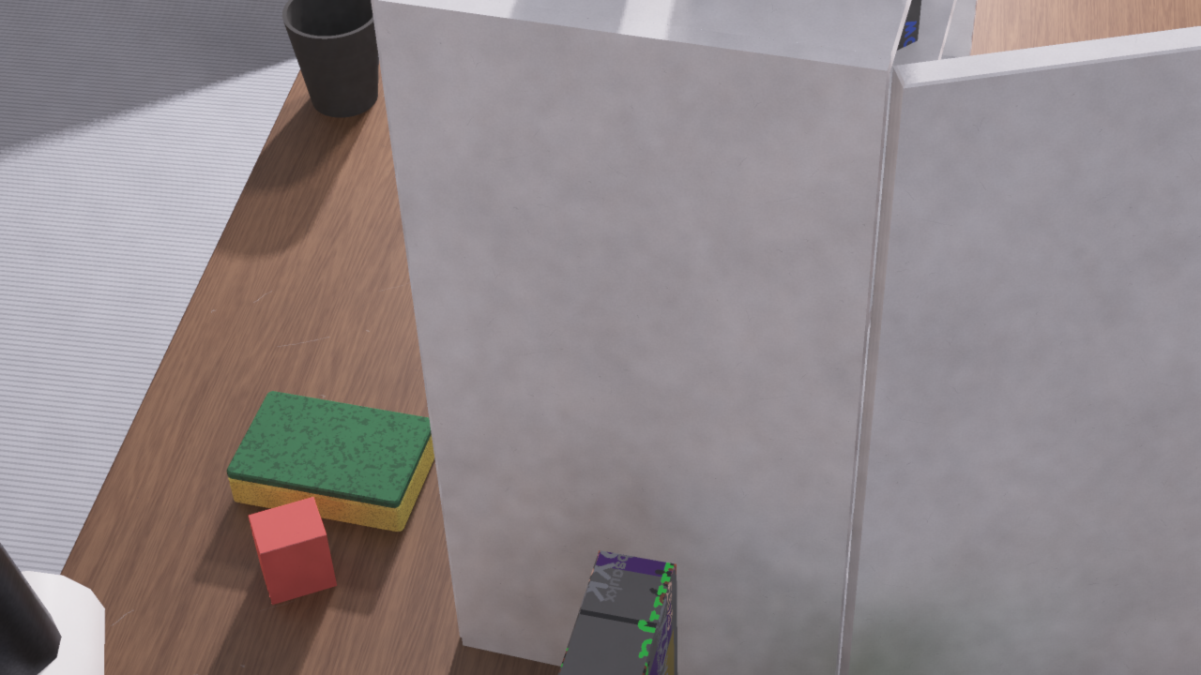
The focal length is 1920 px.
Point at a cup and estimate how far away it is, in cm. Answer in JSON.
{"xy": [335, 59], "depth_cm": 135.4}
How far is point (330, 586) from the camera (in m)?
1.085
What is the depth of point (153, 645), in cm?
106.1
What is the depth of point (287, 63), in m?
2.752
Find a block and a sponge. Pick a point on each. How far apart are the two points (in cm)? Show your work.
Block: pixel (293, 550), depth ≈ 105.5 cm
Sponge: pixel (333, 459), depth ≈ 111.9 cm
Difference across the image ≈ 4.8 cm
Depth difference = 111.9 - 105.5 = 6.4 cm
Straight-line distance = √(difference across the image² + depth difference²) = √(4.8² + 6.4²) = 8.0 cm
